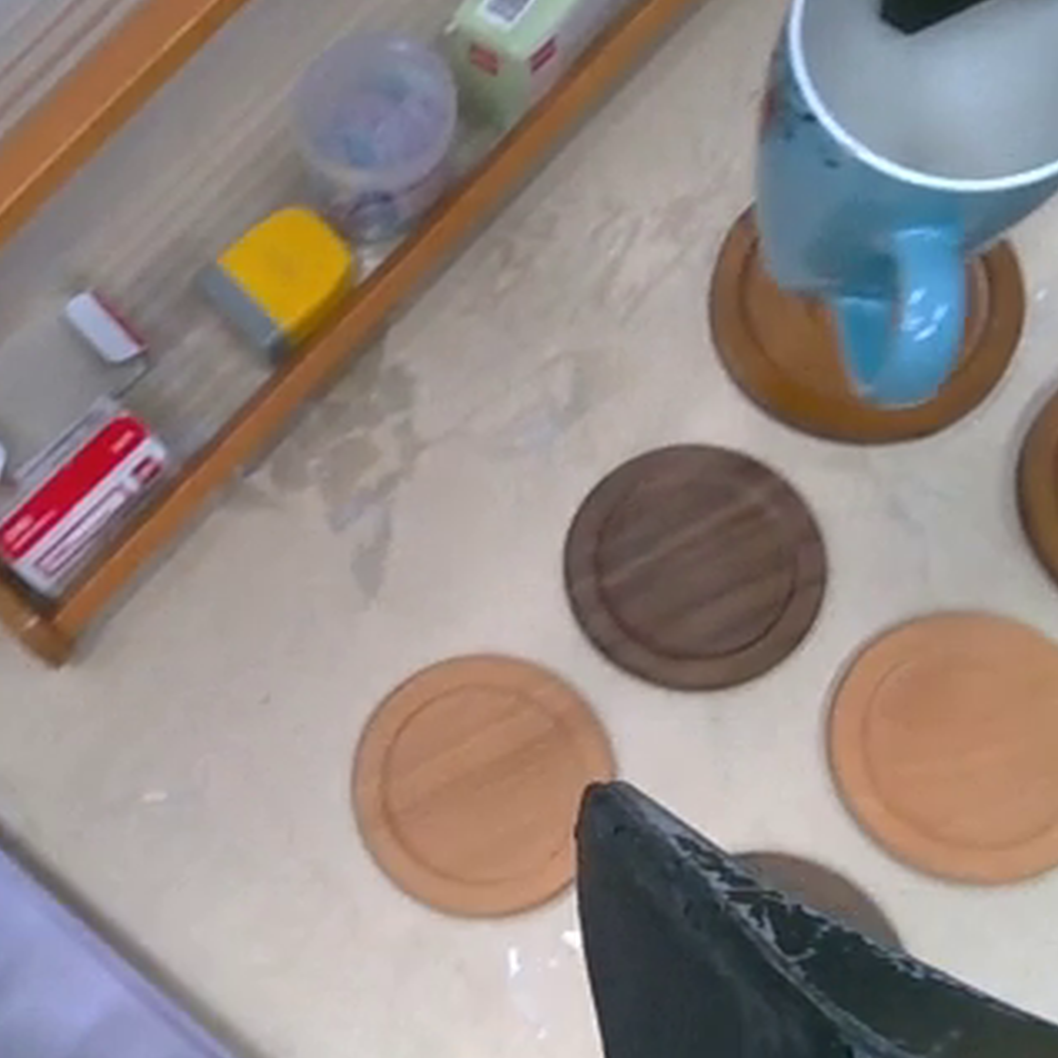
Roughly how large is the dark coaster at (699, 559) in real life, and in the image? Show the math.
Real span ~ 9.0 cm
Edges: (606, 656), (783, 479)
Span in the image = sqrt((783 - 606)**2 + (656 - 479)**2) = 250 px
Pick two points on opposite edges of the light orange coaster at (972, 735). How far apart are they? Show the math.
Real span ~ 8.9 cm
Edges: (972, 615), (972, 882)
Span in the image = 882 - 615 = 267 px
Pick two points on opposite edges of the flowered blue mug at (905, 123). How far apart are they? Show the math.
Real span ~ 7.0 cm
Edges: (781, 38), (1029, 208)
Span in the image = sqrt((1029 - 781)**2 + (208 - 38)**2) = 301 px
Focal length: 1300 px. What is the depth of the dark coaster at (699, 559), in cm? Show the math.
Depth = focal length * real span / span in the image = 1300 * 9.0 / 250 = 46.8 cm
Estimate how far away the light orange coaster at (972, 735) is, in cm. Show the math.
Depth = focal length * real span / span in the image = 1300 * 8.9 / 267 = 43.3 cm
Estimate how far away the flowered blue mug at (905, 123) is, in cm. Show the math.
Depth = focal length * real span / span in the image = 1300 * 7.0 / 301 = 30.2 cm
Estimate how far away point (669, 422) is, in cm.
48.1
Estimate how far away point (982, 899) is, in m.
0.420
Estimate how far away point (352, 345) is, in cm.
48.5
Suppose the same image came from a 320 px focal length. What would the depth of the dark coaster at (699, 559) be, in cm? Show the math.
Depth = focal length * real span / span in the image = 320 * 9.0 / 250 = 11.5 cm
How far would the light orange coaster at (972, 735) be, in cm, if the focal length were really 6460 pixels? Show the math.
Depth = focal length * real span / span in the image = 6460 * 8.9 / 267 = 215.3 cm
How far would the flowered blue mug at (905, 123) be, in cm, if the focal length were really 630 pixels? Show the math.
Depth = focal length * real span / span in the image = 630 * 7.0 / 301 = 14.7 cm
